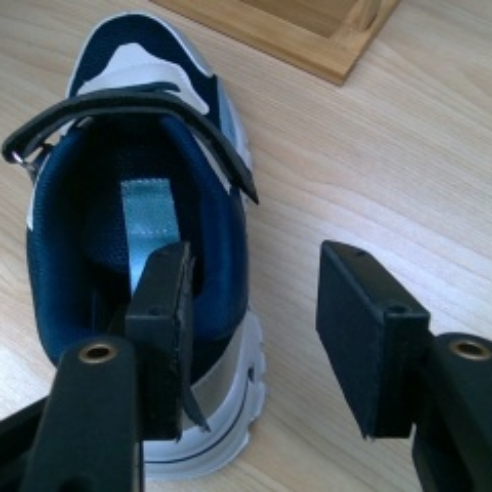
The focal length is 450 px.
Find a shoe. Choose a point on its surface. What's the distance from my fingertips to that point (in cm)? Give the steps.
Where the fingertips would meet: at (253, 271), depth: about 11.2 cm
Shoe: at (142, 177), depth: about 18.3 cm
Forward = object depth - fingertip depth = 18.3 - 11.2 = 7.1 cm
Right of the fingertips: about -4.0 cm
Down from the fingertips: about -3.5 cm
Straight-line distance = sqrt(forward^2 + right^2 + down^2) = sqrt(7.1^2 + (-4.0)^2 + (-3.5)^2) = 8.9 cm
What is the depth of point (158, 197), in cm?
17.8
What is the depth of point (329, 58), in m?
0.261
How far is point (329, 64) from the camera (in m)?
0.259
